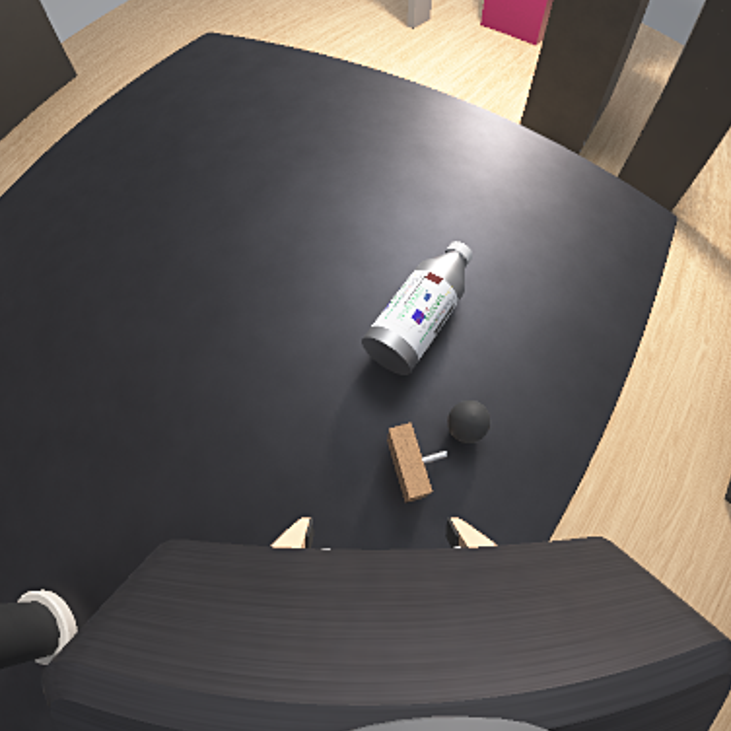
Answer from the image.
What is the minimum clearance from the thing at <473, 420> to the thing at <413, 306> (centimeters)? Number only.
5.5

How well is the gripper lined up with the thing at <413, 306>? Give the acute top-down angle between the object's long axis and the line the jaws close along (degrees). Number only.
56

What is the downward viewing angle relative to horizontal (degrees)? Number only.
68

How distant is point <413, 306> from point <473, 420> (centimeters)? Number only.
12.6

